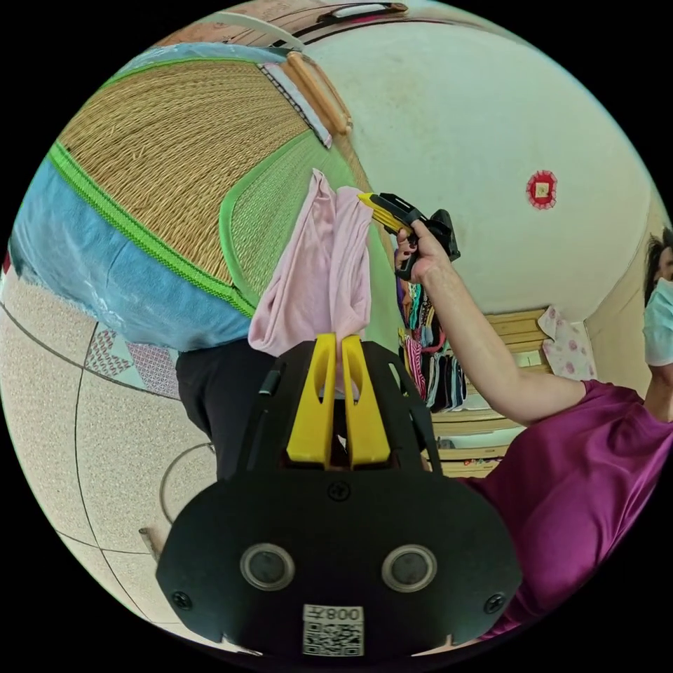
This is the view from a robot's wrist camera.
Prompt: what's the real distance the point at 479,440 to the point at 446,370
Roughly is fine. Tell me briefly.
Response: Close to 1.1 m.

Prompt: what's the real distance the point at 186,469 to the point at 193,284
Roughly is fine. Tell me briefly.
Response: Close to 0.9 m.

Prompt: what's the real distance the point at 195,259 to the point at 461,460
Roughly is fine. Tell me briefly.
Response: Close to 2.6 m.

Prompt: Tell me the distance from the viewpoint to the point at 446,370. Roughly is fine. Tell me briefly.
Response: Maybe 1.7 m.

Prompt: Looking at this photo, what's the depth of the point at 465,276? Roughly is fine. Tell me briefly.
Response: That's 1.7 m.

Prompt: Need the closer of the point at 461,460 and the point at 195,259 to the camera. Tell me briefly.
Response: It's the point at 195,259.

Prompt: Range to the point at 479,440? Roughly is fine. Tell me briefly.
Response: Approximately 1.8 m.

